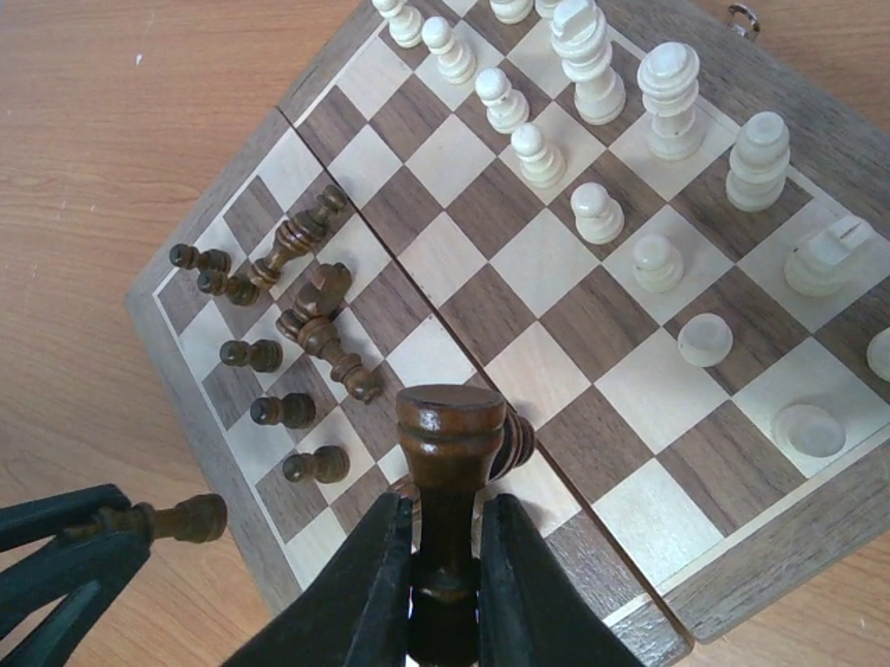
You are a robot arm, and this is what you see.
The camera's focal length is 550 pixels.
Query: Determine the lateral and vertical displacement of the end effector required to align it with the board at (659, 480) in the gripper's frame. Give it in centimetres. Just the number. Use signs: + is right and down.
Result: (+6.7, +5.1)
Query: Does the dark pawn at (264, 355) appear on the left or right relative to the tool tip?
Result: left
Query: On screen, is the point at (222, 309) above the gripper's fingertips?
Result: Yes.
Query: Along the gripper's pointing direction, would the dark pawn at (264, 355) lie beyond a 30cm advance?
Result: No.
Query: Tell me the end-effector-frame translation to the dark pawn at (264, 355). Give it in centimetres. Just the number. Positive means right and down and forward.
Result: (-8.3, +4.9, +13.8)
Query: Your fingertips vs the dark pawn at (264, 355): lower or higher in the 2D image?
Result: Lower.
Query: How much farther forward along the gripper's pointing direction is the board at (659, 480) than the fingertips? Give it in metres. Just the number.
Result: 0.064
